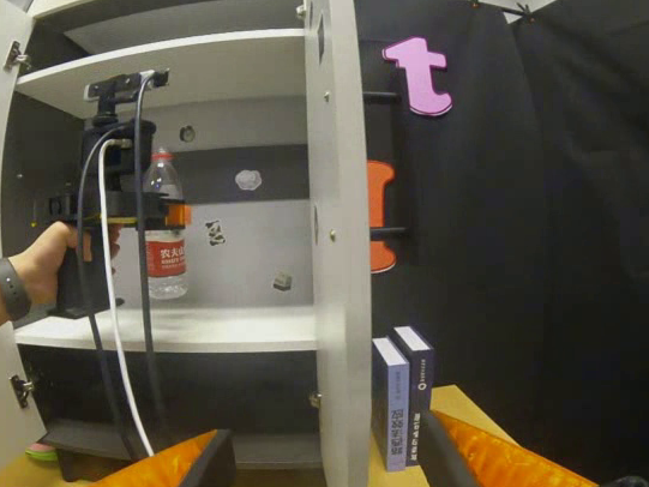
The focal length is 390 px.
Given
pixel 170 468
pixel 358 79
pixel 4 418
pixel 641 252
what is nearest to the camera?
pixel 170 468

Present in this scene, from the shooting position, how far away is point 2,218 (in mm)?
439

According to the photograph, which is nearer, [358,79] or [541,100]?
[358,79]

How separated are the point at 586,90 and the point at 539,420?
112.6 cm

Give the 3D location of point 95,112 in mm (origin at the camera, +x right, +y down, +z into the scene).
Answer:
(-465, -315, 645)

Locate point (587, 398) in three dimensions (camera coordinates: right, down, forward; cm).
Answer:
(74.6, 47.8, 80.9)

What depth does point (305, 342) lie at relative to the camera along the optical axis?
1.597ft

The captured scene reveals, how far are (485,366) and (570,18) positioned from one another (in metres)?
1.228

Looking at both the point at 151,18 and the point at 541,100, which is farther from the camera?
the point at 541,100

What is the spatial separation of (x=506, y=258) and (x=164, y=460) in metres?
1.025

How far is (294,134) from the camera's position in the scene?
0.729 metres

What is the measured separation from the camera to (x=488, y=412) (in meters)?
1.000

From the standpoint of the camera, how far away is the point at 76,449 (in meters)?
0.447

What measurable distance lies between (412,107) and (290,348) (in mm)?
778

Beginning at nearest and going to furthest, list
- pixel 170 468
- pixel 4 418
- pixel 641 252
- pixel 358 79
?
pixel 170 468 → pixel 358 79 → pixel 4 418 → pixel 641 252

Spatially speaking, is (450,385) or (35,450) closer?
(35,450)

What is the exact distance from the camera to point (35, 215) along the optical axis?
1.763ft

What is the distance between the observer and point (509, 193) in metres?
0.957

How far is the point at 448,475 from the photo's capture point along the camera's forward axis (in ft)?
0.309

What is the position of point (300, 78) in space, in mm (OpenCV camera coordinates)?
(-40, -331, 619)

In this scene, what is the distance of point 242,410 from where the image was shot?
2.026ft

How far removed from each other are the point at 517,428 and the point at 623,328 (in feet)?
1.732

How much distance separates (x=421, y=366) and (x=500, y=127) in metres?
0.764
